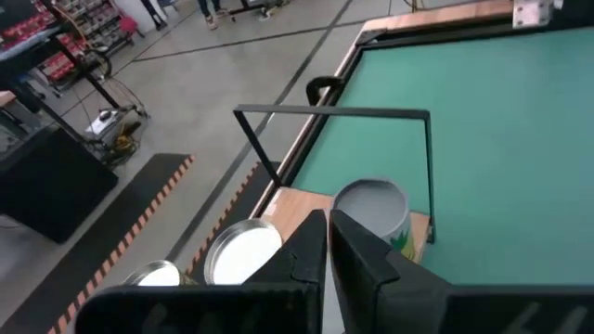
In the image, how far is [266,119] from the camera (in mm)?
2234

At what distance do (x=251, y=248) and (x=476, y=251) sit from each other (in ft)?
0.777

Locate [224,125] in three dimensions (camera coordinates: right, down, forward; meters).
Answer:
(-0.611, -0.359, 2.431)

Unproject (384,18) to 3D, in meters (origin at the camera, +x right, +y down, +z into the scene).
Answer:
(0.217, -0.388, 0.763)

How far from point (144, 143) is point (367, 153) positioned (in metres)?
2.686

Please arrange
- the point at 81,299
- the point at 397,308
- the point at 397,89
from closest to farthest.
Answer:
the point at 397,308
the point at 397,89
the point at 81,299

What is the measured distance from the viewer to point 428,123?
226 millimetres

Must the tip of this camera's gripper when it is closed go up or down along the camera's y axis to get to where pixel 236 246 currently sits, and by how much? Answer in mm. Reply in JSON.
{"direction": "down", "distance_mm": 45}

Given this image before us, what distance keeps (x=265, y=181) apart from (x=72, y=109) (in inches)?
128.26

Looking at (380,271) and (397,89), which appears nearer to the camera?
(380,271)

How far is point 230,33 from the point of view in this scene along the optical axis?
394.6 centimetres

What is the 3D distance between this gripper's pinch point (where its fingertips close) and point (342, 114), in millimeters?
173

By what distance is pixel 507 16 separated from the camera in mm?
570

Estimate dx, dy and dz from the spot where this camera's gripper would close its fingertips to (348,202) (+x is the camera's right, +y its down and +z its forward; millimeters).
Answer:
(33, 10, 156)

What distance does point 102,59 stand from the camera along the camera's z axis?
10.078 ft

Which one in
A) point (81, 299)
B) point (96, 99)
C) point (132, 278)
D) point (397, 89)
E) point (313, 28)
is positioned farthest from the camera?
point (96, 99)

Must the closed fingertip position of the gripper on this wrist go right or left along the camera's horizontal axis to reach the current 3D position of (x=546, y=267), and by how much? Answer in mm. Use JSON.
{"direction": "right", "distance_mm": 225}

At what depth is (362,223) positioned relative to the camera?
9.85 inches

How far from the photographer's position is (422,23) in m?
0.657

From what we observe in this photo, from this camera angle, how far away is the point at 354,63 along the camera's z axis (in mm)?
651

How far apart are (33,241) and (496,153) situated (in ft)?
9.039

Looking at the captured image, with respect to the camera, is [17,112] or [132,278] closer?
[132,278]

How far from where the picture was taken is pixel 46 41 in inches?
95.12

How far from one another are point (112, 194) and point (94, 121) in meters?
1.204

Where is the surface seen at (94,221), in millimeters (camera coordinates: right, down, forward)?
(-1401, 349, 2031)

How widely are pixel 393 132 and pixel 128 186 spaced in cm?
223.4

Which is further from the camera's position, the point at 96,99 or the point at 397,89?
the point at 96,99
